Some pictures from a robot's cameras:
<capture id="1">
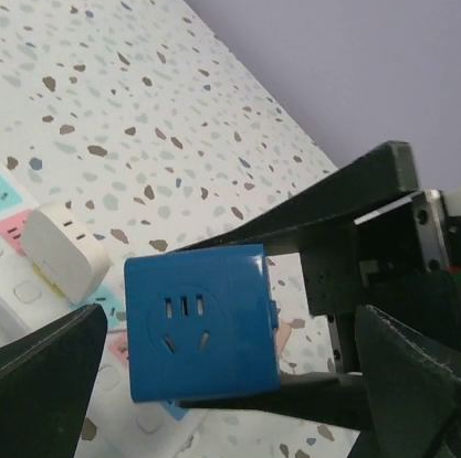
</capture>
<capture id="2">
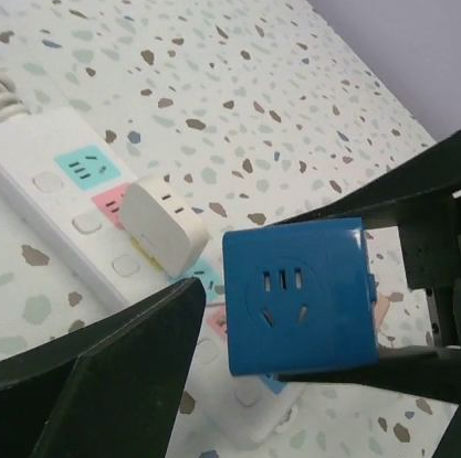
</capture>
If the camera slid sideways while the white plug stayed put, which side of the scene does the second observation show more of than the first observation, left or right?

left

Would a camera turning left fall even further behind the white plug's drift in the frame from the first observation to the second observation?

yes

